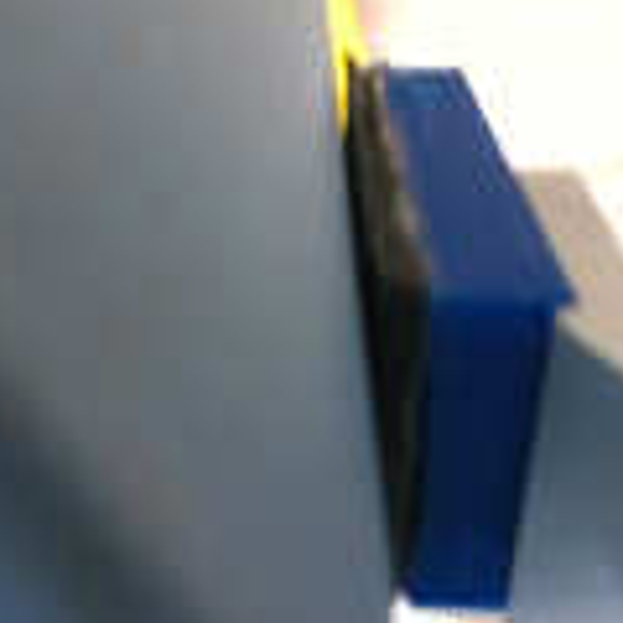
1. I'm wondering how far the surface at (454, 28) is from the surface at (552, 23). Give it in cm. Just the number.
4.4
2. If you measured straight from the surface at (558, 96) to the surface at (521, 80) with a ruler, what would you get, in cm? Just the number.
1.9
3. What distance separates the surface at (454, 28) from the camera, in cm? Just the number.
29.7
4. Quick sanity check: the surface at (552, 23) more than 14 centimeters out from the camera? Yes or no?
yes
